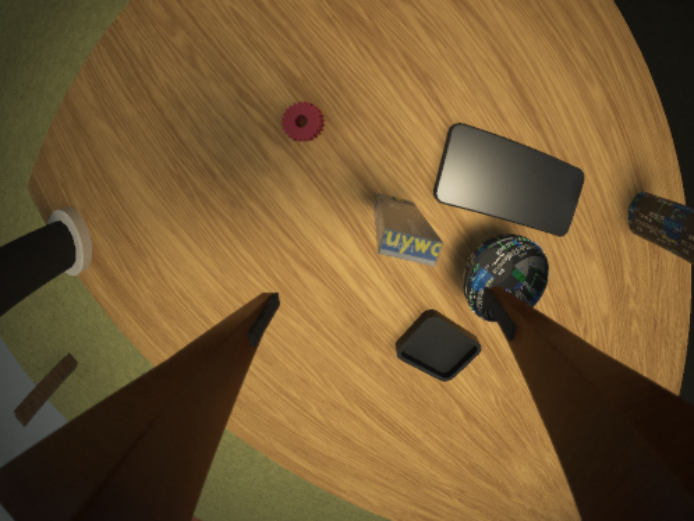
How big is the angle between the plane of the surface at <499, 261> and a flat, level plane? 0°
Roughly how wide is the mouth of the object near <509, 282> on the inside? 8.2 centimeters
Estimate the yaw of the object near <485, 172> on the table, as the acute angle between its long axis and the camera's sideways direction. 10°
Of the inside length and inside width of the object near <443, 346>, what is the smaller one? 5.3 centimeters
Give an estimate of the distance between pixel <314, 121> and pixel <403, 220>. 11.1 centimeters
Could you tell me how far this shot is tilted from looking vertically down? 22°
